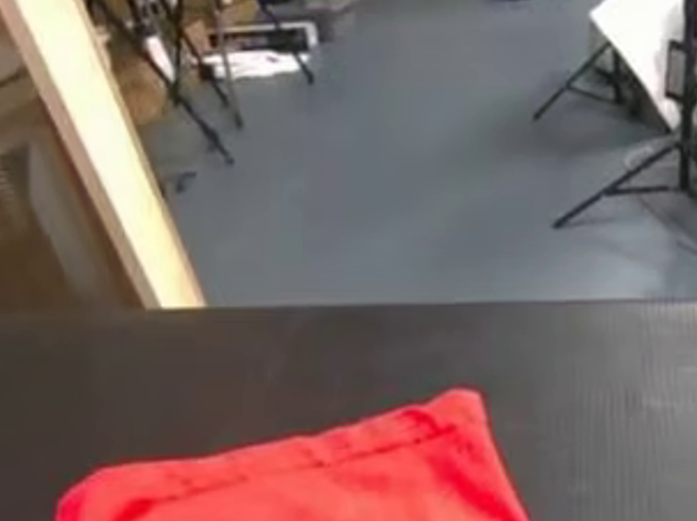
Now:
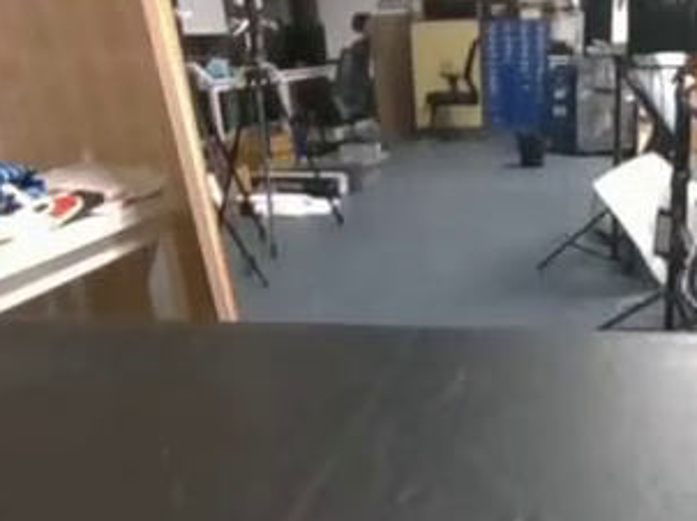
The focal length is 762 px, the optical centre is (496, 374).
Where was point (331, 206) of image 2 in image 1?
[298, 62]
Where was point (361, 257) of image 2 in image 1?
[335, 120]
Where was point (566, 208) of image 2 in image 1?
[561, 45]
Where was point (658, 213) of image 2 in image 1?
[669, 45]
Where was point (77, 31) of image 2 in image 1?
out of view
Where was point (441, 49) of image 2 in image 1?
out of view
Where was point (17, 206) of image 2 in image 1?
out of view
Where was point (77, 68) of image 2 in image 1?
out of view
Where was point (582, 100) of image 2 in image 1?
out of view
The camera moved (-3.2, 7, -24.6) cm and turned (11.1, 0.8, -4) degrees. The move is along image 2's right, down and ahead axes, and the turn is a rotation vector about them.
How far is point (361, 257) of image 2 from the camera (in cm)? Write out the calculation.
Same point in image 1: (335, 120)
Lens distortion: small
Without the rotation = (335, 120) rotated by (-11.1, -0.8, 4) degrees = (344, 265)
Disparity in x = 344 - 361 = -17 px
Pixels from centre = 344 - 496 = -152 px
Depth = (focal length × move right - pixels from centre × move ahead) / disparity = (762 × (-3.2) - (-152) × (-24.6)) / (-17) = (-2438.4 - 3739.2) / (-17) = -6177.6 / (-17) = 363.4 cm
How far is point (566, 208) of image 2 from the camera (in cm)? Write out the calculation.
Same point in image 1: (561, 45)
Lens distortion: small
Without the rotation = (561, 45) rotated by (-11.1, -0.8, 4) degrees = (563, 213)
Disparity in y = 213 - 208 = 5 px, too small to triangulate
Depth by eye ≈ 440.5 cm
